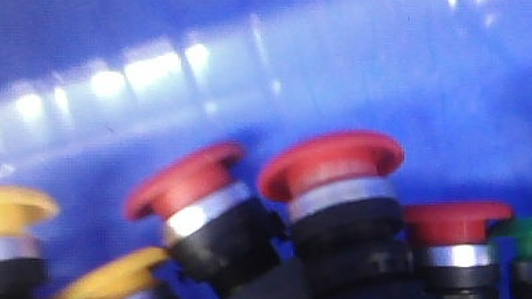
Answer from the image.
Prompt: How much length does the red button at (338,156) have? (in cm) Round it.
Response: I'd say 4 centimeters.

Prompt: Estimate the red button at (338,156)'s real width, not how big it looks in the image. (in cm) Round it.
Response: 1 centimeter or so.

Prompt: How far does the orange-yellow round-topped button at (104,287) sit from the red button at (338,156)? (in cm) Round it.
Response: I get 7 centimeters.

